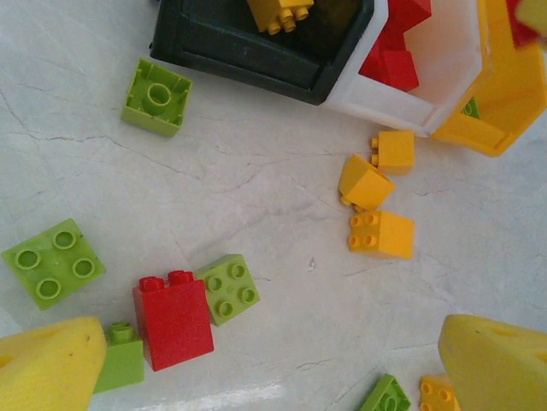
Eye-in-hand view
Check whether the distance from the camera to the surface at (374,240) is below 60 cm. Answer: Yes
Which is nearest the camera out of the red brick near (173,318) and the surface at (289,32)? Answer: red brick near (173,318)
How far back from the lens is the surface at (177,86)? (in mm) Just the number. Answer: 196
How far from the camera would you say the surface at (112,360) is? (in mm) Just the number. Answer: 152
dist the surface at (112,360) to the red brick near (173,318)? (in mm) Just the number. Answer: 32
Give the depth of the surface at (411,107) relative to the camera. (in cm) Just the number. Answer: 27.2
